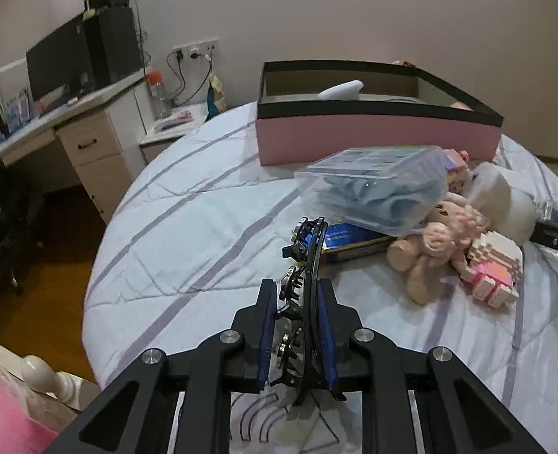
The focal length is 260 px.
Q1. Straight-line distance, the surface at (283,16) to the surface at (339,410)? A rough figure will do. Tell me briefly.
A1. Measured in 3D, the distance from the surface at (283,16) to the surface at (339,410) is 1.39 m.

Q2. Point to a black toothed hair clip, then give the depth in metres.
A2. (306,271), 0.11 m

